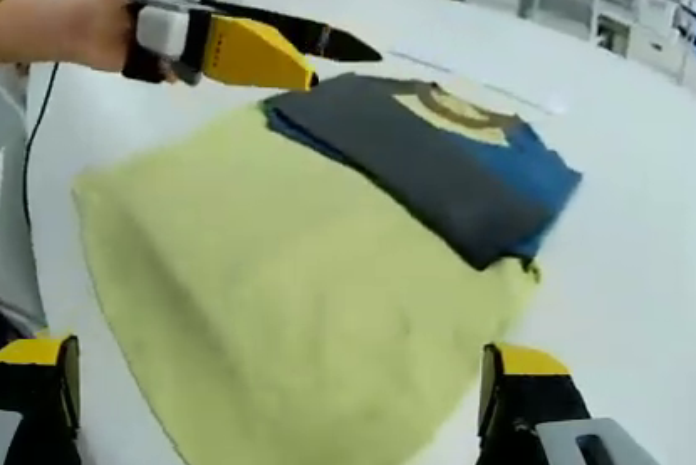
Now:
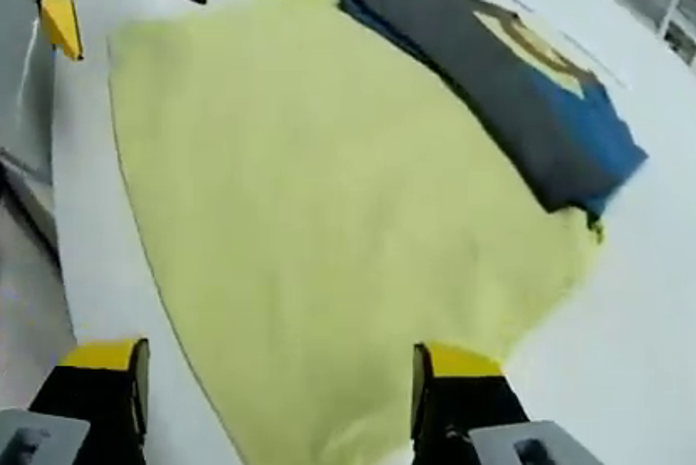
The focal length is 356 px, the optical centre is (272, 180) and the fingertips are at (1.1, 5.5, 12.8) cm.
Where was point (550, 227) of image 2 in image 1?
[482, 283]
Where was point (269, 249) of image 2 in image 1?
[231, 360]
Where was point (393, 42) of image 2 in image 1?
[317, 151]
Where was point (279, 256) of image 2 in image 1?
[239, 364]
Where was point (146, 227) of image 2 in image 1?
[131, 358]
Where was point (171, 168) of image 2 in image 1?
[143, 305]
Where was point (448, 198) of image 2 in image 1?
[378, 286]
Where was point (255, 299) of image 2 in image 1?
[226, 402]
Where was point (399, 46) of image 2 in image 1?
[323, 153]
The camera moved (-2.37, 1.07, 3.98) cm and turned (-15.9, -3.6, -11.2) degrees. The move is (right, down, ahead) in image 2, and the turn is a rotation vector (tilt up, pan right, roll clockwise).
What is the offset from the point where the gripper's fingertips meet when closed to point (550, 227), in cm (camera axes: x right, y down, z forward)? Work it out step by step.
Same point in image 1: (482, 283)
Lens distortion: too large to triangulate
Estimated depth ≈ 16.0 cm
Right of the camera ≈ 16.2 cm
Down from the camera ≈ 2.8 cm
From the fingertips = (right, down, depth) - fingertips = (16.2, 2.8, 16.0) - (1.1, 5.5, 12.8) = (15.1, -2.7, 3.2) cm
Is that point where the fingertips would close? no
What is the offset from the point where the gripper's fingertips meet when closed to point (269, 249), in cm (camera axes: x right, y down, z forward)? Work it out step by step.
Same point in image 1: (231, 360)
Lens distortion: too large to triangulate
Estimated depth ≈ 16.3 cm
Right of the camera = (x - centre x) · depth / focal length = (269 - 272) · 16.3 / 356 = -0.1 cm
Down from the camera = (y - centre y) · depth / focal length = (249 - 180) · 16.3 / 356 = 3.2 cm
From the fingertips = (right, down, depth) - fingertips = (-0.1, 3.2, 16.3) - (1.1, 5.5, 12.8) = (-1.2, -2.3, 3.5) cm
Is that point where the fingertips would close? no
